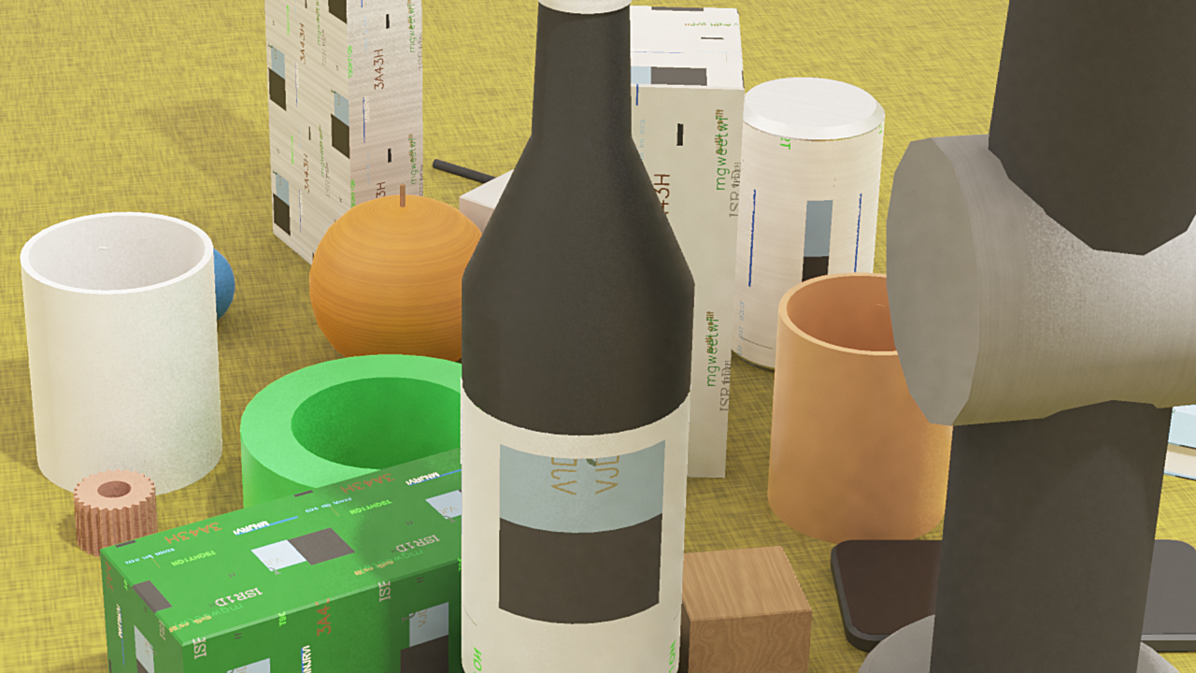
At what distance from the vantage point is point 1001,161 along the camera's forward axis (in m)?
0.818

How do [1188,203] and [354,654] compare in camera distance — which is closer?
[1188,203]

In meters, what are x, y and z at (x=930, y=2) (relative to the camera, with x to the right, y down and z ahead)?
(0.206, -0.207, 1.653)

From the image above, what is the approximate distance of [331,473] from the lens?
1.028 metres

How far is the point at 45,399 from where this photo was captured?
3.588 feet

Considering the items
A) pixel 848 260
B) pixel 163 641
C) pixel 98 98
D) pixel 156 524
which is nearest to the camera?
pixel 163 641

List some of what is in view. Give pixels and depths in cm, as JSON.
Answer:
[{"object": "mug", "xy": [849, 420], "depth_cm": 105.5}, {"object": "can", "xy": [802, 198], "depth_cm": 116.6}]

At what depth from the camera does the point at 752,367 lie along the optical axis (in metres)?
1.216

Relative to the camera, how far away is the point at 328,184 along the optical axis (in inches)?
49.63

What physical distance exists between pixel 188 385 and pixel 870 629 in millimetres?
297

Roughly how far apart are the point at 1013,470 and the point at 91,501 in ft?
1.278

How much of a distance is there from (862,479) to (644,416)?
0.760 ft

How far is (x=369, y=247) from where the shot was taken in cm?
116.0

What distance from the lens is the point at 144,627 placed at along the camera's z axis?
92.1cm

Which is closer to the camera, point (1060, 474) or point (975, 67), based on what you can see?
point (1060, 474)

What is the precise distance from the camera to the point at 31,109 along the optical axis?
1468 mm

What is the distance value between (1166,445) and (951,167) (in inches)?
4.94

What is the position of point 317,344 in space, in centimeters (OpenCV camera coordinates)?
(-12.9, 0.4, 122.7)
